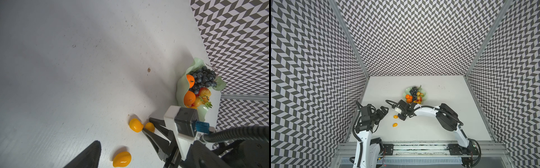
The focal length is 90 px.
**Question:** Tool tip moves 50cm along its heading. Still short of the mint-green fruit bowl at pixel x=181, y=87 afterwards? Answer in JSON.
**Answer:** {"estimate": false}

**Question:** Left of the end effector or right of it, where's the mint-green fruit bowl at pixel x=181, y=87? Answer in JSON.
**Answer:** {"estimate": "right"}

